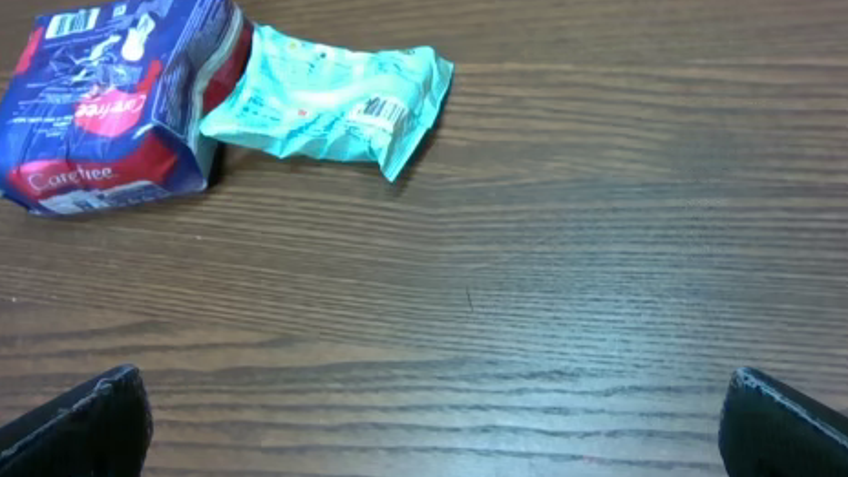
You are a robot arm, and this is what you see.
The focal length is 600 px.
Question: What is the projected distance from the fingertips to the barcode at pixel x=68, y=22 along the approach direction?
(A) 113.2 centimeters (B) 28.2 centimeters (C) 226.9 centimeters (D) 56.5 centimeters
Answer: B

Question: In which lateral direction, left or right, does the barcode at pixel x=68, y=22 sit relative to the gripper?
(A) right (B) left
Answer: B

